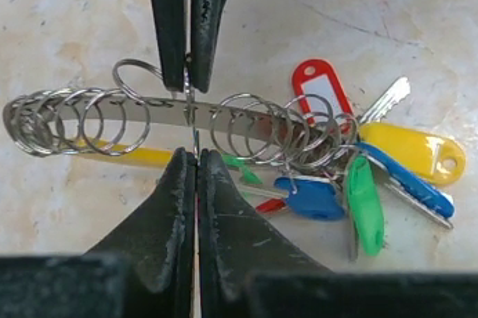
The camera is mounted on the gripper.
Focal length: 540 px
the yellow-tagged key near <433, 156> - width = 1.8 centimeters.
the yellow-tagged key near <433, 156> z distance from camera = 23.7 centimeters.
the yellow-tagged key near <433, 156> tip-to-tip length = 4.5 centimeters.
